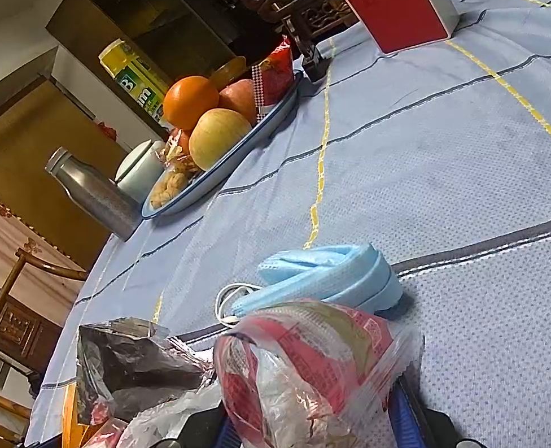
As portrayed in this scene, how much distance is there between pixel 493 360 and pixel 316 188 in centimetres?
16.6

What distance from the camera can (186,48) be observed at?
2668 millimetres

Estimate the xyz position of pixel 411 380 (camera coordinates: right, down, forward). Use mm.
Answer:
(47, 53, 104)

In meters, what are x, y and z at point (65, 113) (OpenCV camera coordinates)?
(-1.443, -0.821, 1.990)

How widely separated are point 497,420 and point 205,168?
369 millimetres

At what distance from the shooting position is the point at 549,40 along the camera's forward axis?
18.5 cm

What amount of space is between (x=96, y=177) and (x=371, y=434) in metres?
0.553

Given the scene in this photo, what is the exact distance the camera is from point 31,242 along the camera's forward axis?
1554mm

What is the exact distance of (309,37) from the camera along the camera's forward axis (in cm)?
44.9

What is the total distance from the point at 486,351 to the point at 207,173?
0.323 m

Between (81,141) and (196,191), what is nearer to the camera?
(196,191)

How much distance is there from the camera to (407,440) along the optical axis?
0.248 ft

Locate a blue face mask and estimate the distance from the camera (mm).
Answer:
(336, 273), 125 mm

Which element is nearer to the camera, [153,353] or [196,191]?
[153,353]

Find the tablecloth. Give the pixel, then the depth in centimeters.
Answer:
[545,194], 11.5 centimeters

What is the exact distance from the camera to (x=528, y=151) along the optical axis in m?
0.135

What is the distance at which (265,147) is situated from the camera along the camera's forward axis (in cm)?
36.2

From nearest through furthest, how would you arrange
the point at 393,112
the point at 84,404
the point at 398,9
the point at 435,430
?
the point at 435,430, the point at 84,404, the point at 393,112, the point at 398,9

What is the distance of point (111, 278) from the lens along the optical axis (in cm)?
46.8
